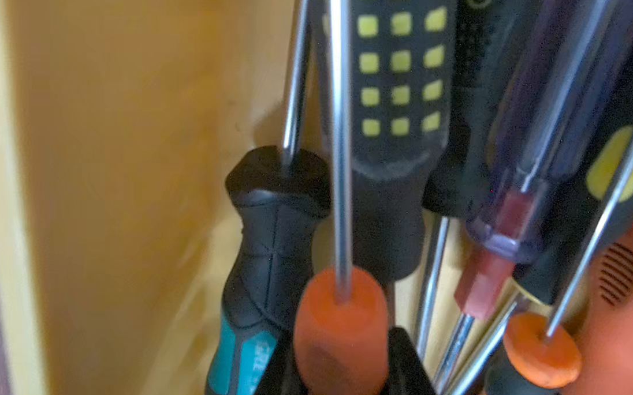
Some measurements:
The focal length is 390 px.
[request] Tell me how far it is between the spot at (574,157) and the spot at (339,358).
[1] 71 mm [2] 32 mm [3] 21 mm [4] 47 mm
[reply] [1]
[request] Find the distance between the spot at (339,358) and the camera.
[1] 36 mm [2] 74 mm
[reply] [2]
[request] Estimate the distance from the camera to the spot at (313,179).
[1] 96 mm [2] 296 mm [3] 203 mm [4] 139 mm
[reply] [1]
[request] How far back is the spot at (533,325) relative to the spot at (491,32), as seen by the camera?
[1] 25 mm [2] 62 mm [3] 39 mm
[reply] [3]
